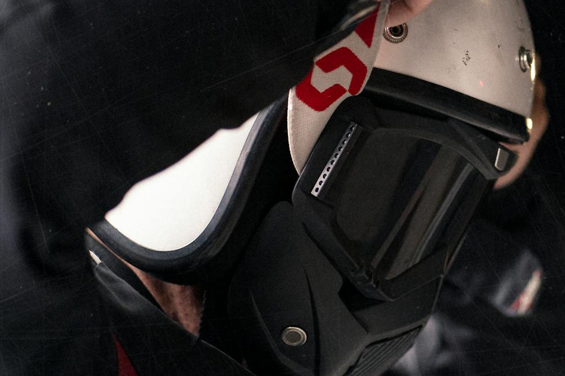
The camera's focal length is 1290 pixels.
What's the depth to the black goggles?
71.5cm
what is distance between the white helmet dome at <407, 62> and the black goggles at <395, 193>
7.7cm
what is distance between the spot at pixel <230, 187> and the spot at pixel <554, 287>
28.0cm
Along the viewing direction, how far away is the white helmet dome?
69.0cm
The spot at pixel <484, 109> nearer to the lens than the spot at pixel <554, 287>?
yes
